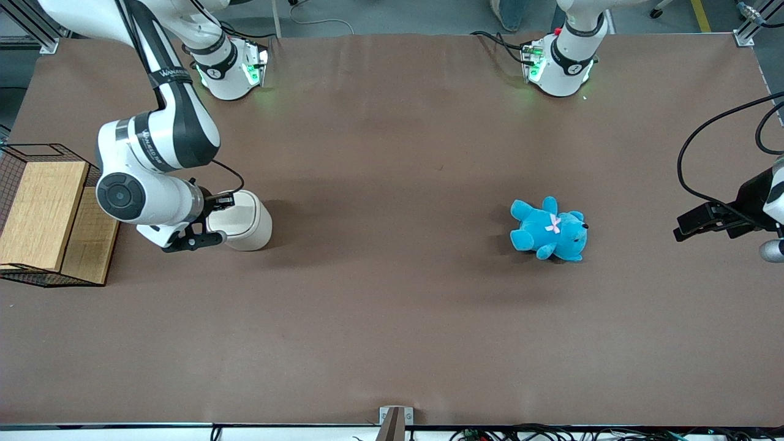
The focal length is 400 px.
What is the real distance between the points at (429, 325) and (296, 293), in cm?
35.9
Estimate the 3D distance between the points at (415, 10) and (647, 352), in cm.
223.1
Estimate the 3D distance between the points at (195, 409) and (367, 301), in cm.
48.7
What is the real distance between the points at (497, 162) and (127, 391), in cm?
115.1
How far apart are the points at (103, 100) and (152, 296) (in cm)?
69.5
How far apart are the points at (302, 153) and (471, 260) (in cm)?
59.1
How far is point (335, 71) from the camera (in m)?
1.335
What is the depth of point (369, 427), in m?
0.968
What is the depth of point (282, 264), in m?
1.102
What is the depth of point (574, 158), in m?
1.200
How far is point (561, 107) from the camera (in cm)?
126.5
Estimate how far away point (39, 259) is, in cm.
93.2
